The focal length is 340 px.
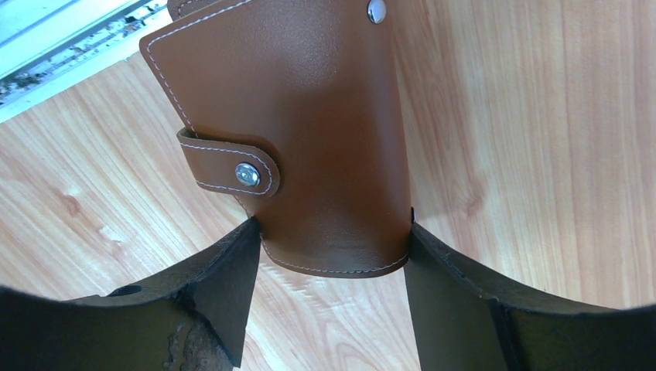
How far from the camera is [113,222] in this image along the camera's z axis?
15.8cm

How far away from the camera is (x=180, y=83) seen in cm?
10.6

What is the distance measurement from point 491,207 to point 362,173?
0.08 meters

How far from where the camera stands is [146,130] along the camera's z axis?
13.6cm

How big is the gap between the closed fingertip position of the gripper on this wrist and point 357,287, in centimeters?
4.5

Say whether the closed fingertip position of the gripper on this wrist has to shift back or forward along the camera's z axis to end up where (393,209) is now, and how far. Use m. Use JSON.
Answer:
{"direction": "back", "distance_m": 0.032}

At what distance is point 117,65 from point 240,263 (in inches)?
3.46

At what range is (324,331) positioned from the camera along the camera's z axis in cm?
19.3

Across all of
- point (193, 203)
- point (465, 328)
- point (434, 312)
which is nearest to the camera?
point (465, 328)

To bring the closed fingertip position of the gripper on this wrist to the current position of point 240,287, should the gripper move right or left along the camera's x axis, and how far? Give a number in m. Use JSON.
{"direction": "left", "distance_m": 0.031}

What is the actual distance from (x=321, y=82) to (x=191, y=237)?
0.355 feet

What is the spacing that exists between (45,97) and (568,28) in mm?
198

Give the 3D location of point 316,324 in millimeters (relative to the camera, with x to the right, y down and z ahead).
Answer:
(-10, 77, 189)

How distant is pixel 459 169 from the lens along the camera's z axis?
0.14 metres

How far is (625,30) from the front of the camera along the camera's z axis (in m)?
0.12

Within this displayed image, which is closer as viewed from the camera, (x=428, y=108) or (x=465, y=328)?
(x=465, y=328)

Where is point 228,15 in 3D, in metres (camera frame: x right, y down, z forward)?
(-0.029, -0.047, 0.090)

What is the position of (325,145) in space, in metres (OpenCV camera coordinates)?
(-0.003, -0.013, 0.104)

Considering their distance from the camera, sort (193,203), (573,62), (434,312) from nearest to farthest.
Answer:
1. (434,312)
2. (573,62)
3. (193,203)

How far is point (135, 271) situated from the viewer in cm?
17.3

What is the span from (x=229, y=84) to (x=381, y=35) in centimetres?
4.7

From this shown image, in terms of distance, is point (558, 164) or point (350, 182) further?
point (558, 164)

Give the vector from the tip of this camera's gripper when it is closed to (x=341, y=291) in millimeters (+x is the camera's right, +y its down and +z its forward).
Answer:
(5, 37, 27)

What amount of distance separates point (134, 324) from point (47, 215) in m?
0.15

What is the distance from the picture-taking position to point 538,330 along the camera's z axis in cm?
5.1

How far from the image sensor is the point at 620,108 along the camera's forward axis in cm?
12.9

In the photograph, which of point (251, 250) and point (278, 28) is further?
point (251, 250)
